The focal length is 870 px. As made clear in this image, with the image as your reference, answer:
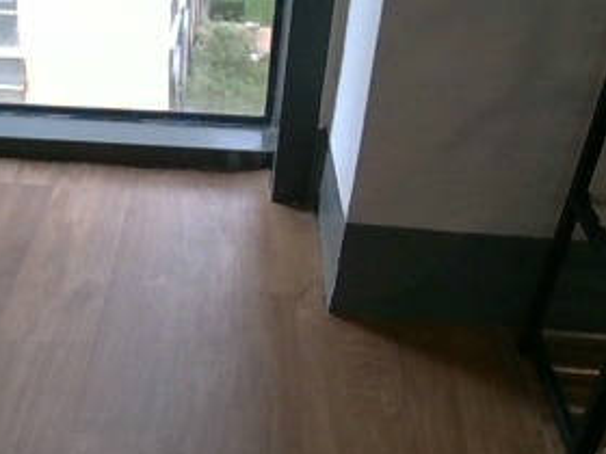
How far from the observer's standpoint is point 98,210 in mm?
1073

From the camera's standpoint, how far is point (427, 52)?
783 millimetres

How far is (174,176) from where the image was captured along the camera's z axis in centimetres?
117.6

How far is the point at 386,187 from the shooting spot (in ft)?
2.83

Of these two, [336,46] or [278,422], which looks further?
[336,46]

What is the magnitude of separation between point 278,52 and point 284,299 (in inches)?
16.67

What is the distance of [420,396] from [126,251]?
38.1cm

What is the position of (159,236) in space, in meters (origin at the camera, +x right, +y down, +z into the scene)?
(-0.174, 0.012, 1.031)

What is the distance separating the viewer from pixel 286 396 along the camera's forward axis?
0.80m

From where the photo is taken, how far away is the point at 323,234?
1035mm

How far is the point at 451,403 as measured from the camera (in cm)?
81.3

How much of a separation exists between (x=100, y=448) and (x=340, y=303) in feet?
1.05

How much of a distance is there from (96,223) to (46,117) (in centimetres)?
31.6

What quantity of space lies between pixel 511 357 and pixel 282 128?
399mm

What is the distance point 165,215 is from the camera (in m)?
1.08

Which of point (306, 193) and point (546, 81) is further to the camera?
point (306, 193)

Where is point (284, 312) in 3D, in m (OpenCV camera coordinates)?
(-0.021, 0.090, 0.915)

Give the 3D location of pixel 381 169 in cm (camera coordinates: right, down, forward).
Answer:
(7.3, -5.4, 85.3)

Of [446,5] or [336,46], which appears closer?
[446,5]

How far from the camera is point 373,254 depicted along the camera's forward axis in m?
0.90

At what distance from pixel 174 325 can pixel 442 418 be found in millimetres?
277
